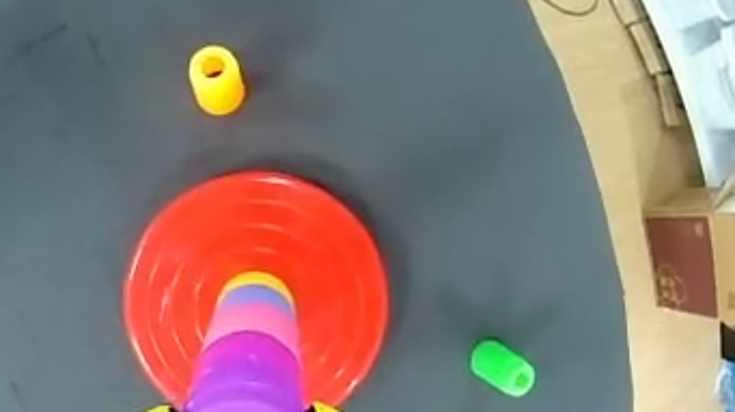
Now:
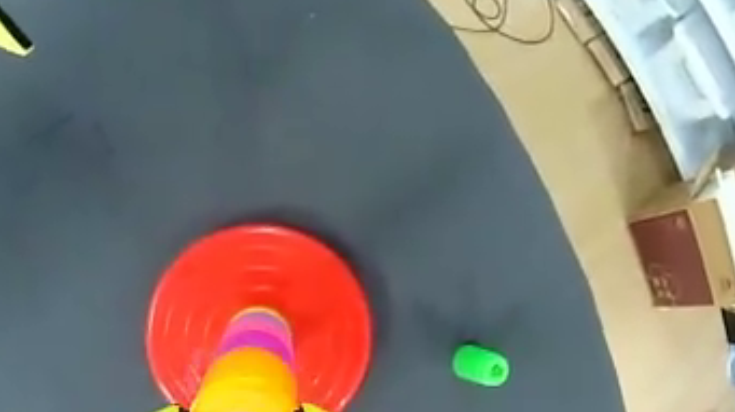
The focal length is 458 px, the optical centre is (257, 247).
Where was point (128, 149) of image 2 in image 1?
[125, 71]
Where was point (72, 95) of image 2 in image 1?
[67, 5]
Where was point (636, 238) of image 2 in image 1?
[651, 233]
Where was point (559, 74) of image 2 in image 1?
[596, 51]
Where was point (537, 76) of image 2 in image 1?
[576, 50]
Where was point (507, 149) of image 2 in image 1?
[562, 127]
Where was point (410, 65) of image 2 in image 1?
[467, 12]
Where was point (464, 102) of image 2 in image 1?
[522, 64]
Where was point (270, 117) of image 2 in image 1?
[298, 48]
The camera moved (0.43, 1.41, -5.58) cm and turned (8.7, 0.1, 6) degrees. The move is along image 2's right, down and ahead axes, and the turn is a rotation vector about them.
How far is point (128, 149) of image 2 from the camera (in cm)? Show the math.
Match in image 1: (125, 71)
Lens distortion: too large to triangulate
Depth ≈ 36.5 cm
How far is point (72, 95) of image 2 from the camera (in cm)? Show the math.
Match in image 1: (67, 5)
Lens distortion: too large to triangulate
Depth ≈ 37.1 cm
